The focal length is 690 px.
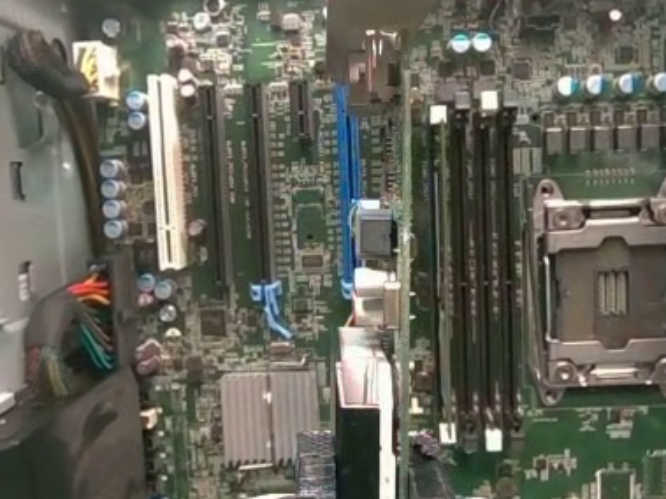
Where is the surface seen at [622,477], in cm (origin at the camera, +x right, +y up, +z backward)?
(13.5, -10.6, -32.1)

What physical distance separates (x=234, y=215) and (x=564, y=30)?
168mm

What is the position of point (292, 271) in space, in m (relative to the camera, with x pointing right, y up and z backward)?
(-0.019, -0.010, -0.319)

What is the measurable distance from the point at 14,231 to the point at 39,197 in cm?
2.4

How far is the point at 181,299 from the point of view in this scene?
12.69 inches

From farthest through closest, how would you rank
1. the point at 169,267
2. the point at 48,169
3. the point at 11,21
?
the point at 169,267 → the point at 48,169 → the point at 11,21

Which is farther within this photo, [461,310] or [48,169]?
[461,310]

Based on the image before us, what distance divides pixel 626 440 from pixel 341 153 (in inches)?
7.32

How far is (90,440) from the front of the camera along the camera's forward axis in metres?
0.25

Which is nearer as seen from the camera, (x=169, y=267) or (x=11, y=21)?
(x=11, y=21)

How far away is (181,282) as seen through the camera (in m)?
0.32

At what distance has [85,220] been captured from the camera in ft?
1.04

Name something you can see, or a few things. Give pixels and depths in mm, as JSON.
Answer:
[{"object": "empty processor socket", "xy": [610, 287], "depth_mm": 309}, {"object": "motherboard", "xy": [287, 234], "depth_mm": 317}]

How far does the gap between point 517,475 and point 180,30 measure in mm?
257

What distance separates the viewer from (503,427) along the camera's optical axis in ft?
1.03

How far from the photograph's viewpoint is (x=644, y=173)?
0.30 meters

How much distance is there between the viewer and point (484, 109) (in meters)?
0.29

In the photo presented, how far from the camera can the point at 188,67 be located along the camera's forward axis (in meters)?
0.31
